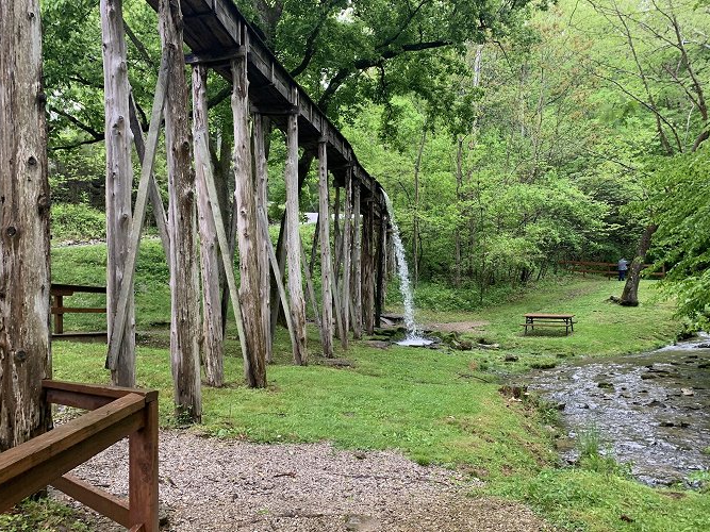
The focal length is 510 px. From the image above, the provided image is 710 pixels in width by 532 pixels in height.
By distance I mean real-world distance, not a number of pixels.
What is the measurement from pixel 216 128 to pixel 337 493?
11137 millimetres

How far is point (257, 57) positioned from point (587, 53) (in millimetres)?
19477

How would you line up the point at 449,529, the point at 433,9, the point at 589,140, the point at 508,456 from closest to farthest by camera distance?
the point at 449,529 → the point at 508,456 → the point at 433,9 → the point at 589,140

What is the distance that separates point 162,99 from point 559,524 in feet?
15.6

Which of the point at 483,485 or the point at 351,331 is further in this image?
the point at 351,331

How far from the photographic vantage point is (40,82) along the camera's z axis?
2658 millimetres

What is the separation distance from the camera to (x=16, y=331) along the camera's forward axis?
101 inches

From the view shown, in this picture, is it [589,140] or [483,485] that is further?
[589,140]

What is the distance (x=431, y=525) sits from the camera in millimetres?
3322

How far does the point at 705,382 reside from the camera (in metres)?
10.5

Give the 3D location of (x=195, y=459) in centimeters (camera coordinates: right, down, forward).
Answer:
(-133, 160, 423)

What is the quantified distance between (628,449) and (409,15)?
9.77 metres

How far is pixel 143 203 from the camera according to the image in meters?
4.53

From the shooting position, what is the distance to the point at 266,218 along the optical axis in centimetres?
798

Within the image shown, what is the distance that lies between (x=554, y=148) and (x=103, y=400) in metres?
27.3

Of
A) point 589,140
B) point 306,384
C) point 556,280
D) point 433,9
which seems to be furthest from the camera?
point 556,280

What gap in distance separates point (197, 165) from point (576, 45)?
859 inches

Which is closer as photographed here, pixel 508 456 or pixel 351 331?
pixel 508 456

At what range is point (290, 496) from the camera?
3688 millimetres

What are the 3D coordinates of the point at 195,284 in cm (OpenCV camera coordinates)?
(-162, 19, 516)

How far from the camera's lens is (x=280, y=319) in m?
13.6

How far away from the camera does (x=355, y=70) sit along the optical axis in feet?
38.8

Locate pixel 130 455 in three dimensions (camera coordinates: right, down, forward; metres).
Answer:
(-0.97, 0.82, 2.20)
